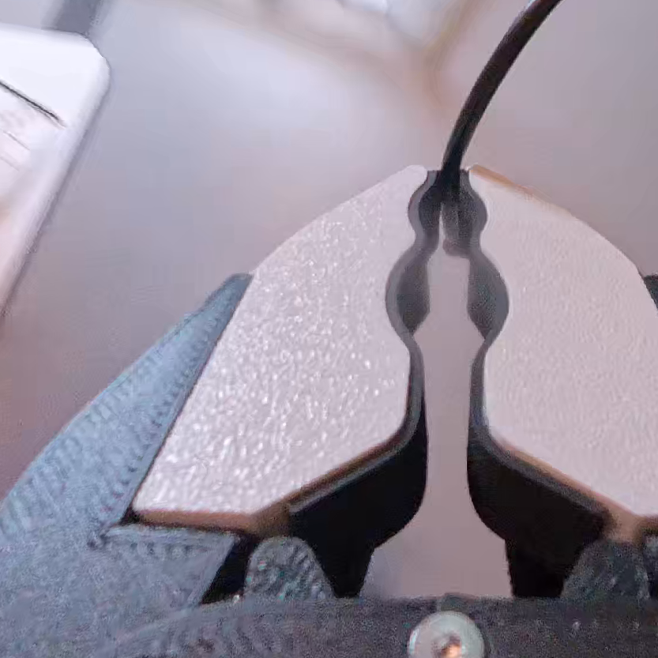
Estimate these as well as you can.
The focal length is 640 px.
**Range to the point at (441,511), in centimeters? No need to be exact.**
33 centimeters

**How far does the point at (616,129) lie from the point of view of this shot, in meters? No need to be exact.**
0.31 meters

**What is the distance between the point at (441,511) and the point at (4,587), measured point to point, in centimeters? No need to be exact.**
28 centimeters

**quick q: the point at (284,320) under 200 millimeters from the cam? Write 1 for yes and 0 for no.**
1

